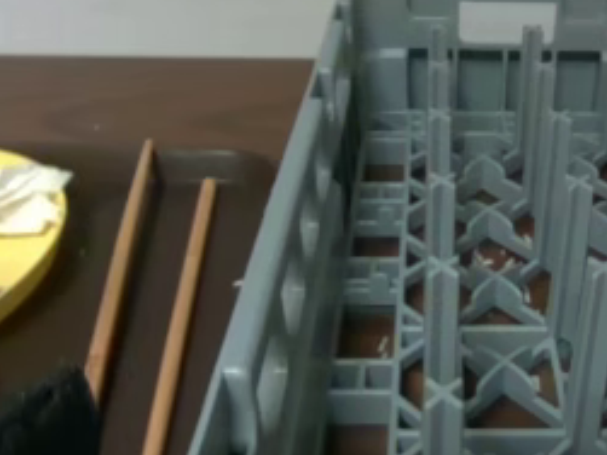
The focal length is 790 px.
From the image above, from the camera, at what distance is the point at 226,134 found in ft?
1.729

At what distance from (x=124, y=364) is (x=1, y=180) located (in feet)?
0.448

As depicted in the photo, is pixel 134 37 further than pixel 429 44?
Yes

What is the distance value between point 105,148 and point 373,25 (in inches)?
7.20

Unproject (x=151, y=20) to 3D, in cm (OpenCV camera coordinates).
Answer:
(-11.4, -16.0, 62.6)

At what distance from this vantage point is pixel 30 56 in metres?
0.653

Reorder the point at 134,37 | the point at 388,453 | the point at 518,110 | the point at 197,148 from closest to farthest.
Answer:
the point at 388,453
the point at 518,110
the point at 197,148
the point at 134,37

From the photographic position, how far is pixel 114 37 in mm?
638

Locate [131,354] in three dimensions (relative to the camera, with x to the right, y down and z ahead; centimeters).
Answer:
(-7.0, 5.3, 36.3)

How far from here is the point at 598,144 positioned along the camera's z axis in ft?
1.487

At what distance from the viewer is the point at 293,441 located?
10.18 inches

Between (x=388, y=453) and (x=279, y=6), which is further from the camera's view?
(x=279, y=6)

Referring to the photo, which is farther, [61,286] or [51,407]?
[61,286]

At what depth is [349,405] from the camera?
0.314 metres

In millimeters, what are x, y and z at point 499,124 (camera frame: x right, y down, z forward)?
(125, -65, 486)

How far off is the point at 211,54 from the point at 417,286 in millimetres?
334

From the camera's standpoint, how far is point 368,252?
1.304 feet

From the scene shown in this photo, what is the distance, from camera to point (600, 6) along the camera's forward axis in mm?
449

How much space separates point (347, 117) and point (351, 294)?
9.9cm

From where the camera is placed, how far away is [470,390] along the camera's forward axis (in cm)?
31.5

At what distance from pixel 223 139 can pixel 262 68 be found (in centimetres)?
11.1

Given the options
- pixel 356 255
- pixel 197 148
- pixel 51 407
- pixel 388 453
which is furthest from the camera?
pixel 197 148

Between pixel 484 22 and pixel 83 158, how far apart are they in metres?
0.264
